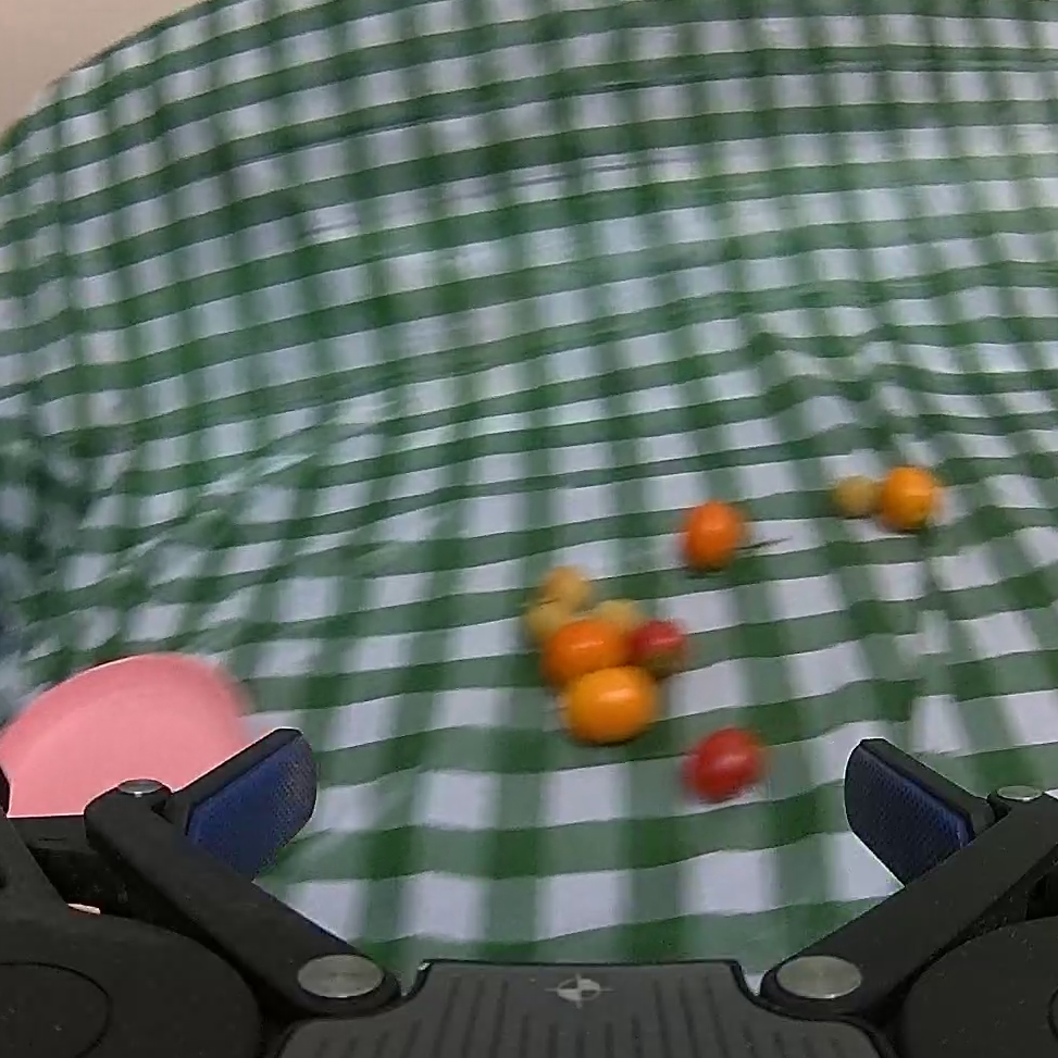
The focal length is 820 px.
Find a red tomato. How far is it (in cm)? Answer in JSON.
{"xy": [724, 763], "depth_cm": 38.2}
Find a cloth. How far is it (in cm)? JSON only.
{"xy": [700, 258], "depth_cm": 69.1}
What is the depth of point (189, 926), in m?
0.06
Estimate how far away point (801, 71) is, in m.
0.63
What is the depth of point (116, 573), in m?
0.63
